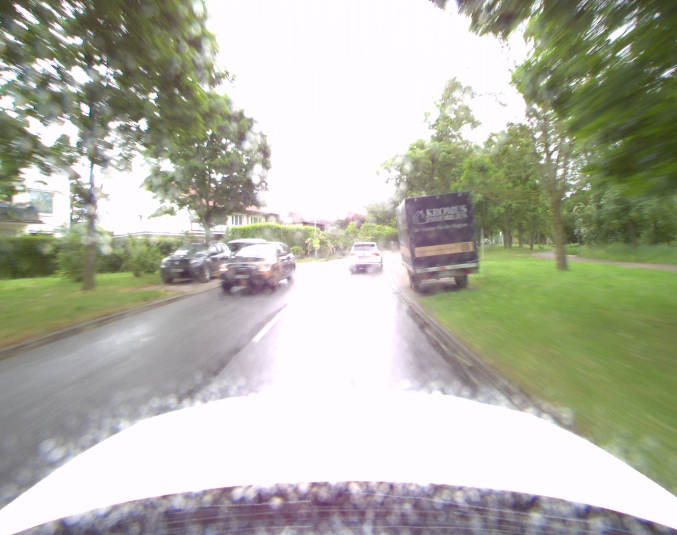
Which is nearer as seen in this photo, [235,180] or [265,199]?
[235,180]

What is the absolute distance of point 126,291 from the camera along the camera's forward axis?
12.3 meters

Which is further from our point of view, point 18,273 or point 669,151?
point 18,273

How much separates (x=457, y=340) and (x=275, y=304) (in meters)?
5.17

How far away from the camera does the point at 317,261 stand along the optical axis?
3259 cm

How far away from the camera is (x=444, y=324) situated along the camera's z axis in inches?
281

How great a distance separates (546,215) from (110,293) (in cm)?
5377

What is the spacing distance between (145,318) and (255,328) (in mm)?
2755

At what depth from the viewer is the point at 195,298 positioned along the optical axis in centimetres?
1126

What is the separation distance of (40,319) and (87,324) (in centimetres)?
83

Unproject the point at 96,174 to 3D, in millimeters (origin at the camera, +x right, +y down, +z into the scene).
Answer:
(-7812, -2966, 12258)

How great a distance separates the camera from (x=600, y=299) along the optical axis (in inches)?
311

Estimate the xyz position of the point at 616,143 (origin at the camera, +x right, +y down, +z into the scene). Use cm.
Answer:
(373, -167, 523)

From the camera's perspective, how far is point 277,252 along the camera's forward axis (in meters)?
15.3

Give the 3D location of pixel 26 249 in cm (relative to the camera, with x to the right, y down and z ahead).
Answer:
(-1494, -91, 1843)

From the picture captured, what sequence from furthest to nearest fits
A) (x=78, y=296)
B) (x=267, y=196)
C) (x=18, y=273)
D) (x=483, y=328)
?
1. (x=267, y=196)
2. (x=18, y=273)
3. (x=78, y=296)
4. (x=483, y=328)

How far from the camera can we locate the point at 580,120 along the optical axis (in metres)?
4.11

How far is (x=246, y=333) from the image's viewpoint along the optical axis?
6.84 m

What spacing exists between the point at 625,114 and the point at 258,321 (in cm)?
659

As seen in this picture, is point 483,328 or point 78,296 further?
point 78,296

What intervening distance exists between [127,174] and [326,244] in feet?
76.3

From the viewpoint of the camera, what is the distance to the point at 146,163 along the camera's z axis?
2019 cm

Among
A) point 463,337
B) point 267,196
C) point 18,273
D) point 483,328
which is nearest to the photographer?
point 463,337
